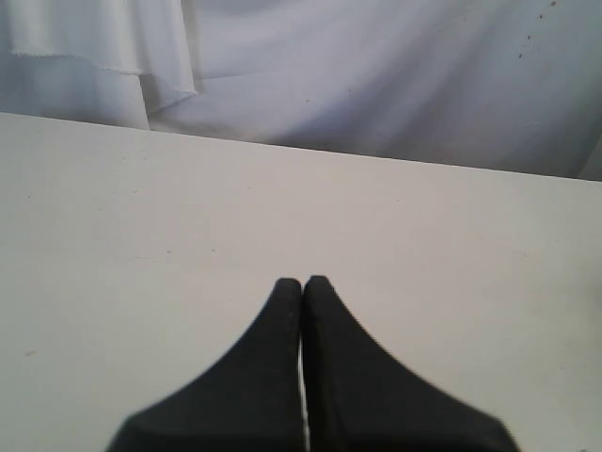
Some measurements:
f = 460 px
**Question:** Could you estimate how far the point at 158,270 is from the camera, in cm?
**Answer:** 43.2cm

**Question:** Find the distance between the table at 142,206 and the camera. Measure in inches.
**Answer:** 20.8in

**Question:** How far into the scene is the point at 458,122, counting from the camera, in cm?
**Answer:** 86.1cm

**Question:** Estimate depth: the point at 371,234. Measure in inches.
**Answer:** 20.2in

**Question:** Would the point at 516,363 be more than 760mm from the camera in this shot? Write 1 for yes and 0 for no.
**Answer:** 0

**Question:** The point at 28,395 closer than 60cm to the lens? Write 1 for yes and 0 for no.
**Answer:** 1

